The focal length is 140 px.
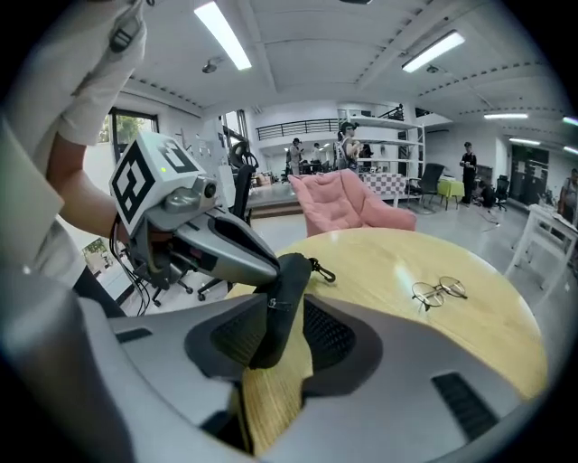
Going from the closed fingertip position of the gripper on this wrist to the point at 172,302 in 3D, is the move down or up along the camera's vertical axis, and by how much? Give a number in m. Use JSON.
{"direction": "down", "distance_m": 0.702}

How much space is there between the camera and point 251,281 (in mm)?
129

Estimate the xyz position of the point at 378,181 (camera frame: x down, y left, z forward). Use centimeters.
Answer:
(-69.0, -133.5, 169.9)

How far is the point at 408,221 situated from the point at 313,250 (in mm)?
832

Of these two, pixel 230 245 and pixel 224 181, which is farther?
pixel 224 181

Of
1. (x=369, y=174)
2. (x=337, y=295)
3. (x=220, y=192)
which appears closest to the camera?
(x=337, y=295)

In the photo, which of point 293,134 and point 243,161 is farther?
point 293,134

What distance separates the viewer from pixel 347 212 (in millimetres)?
1040

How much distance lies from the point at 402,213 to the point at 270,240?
1.721 metres

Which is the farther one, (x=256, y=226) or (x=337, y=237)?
(x=256, y=226)

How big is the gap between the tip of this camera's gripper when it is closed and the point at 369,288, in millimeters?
178

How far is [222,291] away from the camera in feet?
3.780

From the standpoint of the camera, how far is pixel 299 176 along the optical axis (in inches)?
40.07

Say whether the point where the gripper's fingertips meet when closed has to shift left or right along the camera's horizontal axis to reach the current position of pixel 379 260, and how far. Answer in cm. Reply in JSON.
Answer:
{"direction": "right", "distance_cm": 20.1}

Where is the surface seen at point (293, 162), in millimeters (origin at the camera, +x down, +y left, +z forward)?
(-2249, -226, 4325)

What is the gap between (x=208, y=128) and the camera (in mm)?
2889

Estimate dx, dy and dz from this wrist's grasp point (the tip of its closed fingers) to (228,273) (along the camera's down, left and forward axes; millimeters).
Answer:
(-10, 50, 14)

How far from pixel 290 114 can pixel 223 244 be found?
851.7 centimetres

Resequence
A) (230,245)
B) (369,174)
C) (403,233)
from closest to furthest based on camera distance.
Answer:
(230,245) → (403,233) → (369,174)

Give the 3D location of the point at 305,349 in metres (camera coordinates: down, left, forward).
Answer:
(0.147, -0.022, 0.132)

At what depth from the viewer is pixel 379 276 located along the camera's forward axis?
0.214 meters

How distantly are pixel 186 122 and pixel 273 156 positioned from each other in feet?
16.640

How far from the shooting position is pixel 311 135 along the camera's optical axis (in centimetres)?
657.5

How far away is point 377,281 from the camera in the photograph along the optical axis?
20.4 cm

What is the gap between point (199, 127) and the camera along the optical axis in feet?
8.306

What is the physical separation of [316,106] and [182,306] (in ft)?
29.563

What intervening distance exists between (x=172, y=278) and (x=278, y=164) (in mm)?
7414
